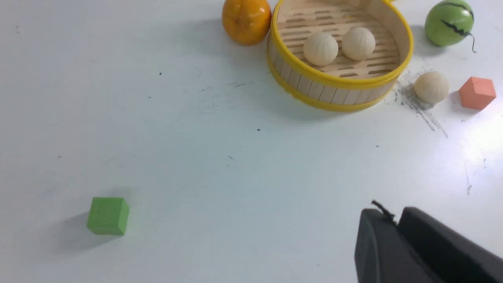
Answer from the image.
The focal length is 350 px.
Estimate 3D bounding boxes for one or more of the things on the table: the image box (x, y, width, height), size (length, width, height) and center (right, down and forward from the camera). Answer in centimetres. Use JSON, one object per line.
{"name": "green cube", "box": [87, 197, 42, 38], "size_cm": [4.0, 3.8, 3.5], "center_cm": [-16.5, 9.1, 42.2]}

